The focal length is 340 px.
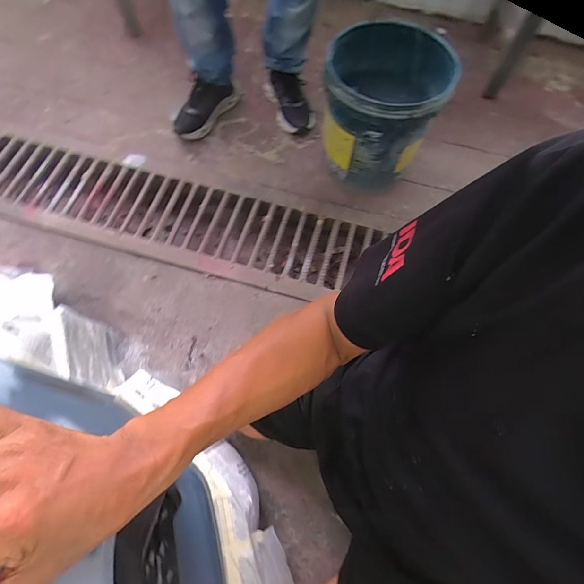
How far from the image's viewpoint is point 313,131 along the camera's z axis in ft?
3.663

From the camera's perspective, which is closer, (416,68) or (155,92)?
(416,68)

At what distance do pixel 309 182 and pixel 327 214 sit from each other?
0.117m

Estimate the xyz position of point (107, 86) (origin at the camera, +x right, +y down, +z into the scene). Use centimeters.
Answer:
(-65.2, -72.5, 120.7)

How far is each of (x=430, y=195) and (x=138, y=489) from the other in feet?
3.511

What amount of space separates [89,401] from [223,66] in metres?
1.012

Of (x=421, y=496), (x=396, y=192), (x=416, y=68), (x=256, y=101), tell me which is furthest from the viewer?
(x=256, y=101)

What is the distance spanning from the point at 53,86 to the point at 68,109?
0.218 metres

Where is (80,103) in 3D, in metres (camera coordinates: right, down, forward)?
(-0.777, -0.693, 1.258)

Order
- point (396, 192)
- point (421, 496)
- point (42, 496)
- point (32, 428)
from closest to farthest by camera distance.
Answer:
1. point (42, 496)
2. point (32, 428)
3. point (421, 496)
4. point (396, 192)

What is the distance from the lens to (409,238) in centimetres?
32.2

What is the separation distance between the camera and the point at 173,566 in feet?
1.692

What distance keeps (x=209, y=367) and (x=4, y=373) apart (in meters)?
0.500

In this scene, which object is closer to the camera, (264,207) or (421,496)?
(421,496)

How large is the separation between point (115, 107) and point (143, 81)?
0.445 ft

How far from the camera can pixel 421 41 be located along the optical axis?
2.530 ft

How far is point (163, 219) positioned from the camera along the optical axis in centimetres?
112.4

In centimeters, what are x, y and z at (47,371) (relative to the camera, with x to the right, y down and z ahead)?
(-34.0, 11.0, 47.7)

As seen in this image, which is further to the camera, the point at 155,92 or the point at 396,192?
the point at 155,92

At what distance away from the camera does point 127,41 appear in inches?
48.43

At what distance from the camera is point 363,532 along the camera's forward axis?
1.816ft

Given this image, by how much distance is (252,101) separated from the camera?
1160mm

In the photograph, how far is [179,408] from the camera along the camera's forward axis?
288 millimetres
